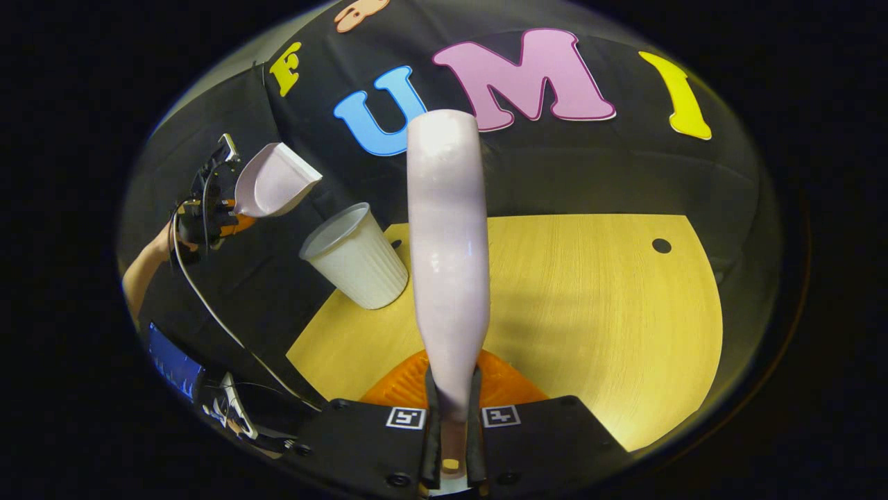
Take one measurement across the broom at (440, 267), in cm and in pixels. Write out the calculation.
Real span ≈ 3.4 cm
Opposite edges: (411, 269), (488, 265)
Span in pixels = sqrt((488 - 411)^2 + (269 - 265)^2) = 77 px
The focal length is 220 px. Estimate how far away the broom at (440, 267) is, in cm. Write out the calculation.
Distance = focal length * real span / span in pixels = 220 * 3.4 / 77 = 9.7 cm
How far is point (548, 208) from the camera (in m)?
0.55
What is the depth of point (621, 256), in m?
0.36
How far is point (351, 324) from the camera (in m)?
0.51
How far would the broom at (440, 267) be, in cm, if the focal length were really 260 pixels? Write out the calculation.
Distance = focal length * real span / span in pixels = 260 * 3.4 / 77 = 11.5 cm
